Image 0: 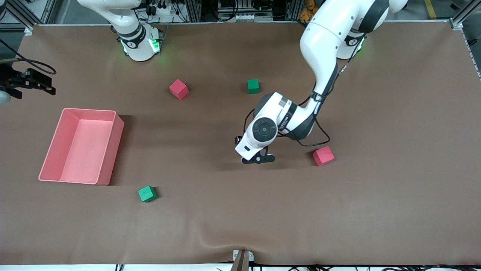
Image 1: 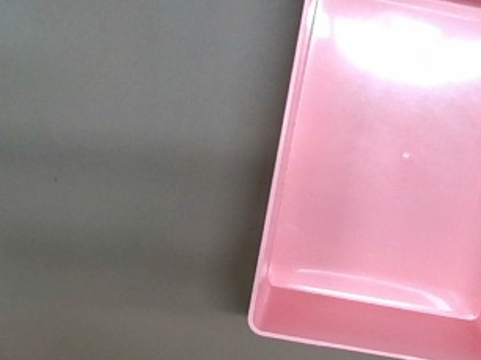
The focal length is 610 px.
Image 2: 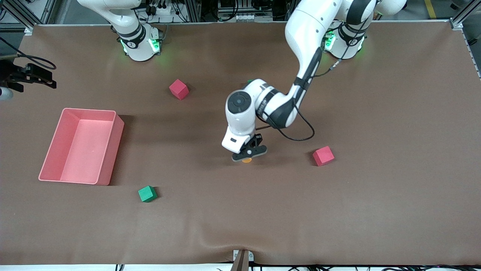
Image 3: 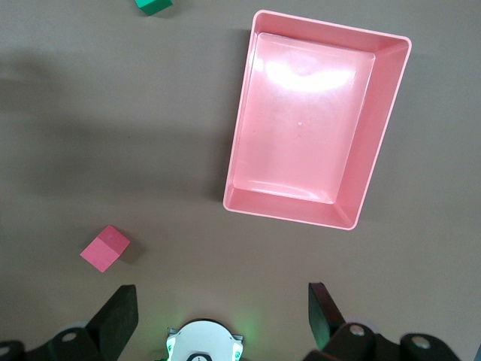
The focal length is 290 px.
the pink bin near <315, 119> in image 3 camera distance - 56.4 centimetres
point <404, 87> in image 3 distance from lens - 54.4 centimetres
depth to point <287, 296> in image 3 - 68.5 centimetres
